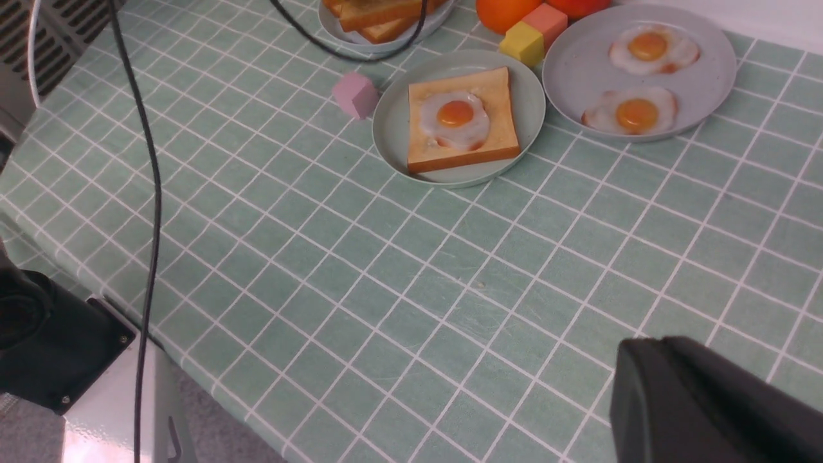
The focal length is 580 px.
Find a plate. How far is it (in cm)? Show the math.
Location: (467, 62)
Endpoints: (378, 152), (541, 87)
Span in the image = √((541 - 378)² + (152 - 87)²) = 175 px
Real span ≈ 18.5 cm
Depth = focal length · real span / span in the image = 580 · 18.5 / 175 = 61.3 cm
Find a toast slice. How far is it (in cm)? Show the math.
Location: (433, 156)
Endpoints: (409, 128), (511, 111)
Span in the image = √((511 - 409)² + (128 - 111)²) = 103 px
Real span ≈ 10.9 cm
Depth = focal length · real span / span in the image = 580 · 10.9 / 103 = 61.4 cm
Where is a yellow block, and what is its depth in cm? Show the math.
Location: (521, 45)
Endpoints: (506, 34), (544, 54)
Span in the image = √((544 - 506)² + (54 - 34)²) = 43 px
Real span ≈ 4.8 cm
Depth = focal length · real span / span in the image = 580 · 4.8 / 43 = 64.7 cm
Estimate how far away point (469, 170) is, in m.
0.597
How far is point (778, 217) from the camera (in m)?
0.502
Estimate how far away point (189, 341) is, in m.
0.572
